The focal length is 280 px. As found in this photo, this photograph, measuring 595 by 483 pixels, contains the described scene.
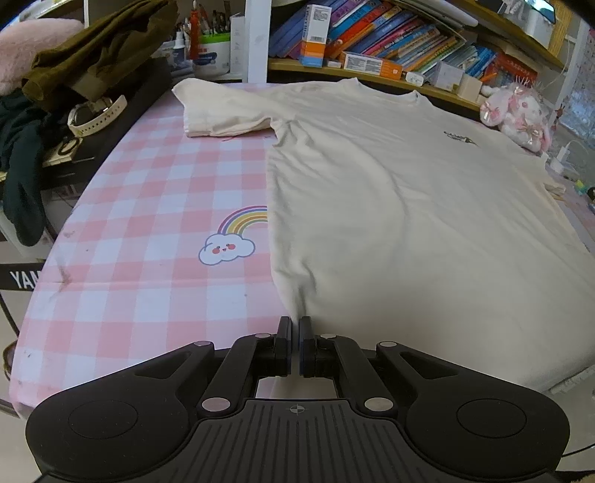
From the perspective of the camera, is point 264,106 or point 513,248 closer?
point 513,248

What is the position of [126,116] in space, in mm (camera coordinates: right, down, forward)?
(-252, -203, 312)

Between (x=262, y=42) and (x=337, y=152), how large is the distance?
1.101ft

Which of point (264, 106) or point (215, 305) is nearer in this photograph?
point (215, 305)

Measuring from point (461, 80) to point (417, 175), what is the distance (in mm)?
542

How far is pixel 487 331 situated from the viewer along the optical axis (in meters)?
0.17

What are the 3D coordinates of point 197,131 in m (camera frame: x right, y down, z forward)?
(-0.126, -0.155, 0.306)

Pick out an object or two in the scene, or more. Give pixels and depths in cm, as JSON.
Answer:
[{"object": "cream T-shirt", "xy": [391, 193], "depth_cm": 26.4}, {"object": "pink plush toy", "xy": [517, 115], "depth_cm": 48.1}, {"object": "pink checked tablecloth", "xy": [148, 282], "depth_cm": 17.6}, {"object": "watch", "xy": [97, 115], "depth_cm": 28.3}]

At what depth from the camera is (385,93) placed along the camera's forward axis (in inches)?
21.51

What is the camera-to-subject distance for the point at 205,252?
0.20 meters

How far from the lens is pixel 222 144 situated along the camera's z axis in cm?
30.3

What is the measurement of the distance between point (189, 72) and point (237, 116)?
13.45 inches

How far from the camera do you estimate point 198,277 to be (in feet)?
0.60

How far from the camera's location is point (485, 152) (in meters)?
0.41

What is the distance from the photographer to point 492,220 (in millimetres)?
266

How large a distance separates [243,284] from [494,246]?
0.25 m

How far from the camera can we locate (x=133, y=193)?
23.4cm

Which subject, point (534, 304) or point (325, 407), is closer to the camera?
point (325, 407)
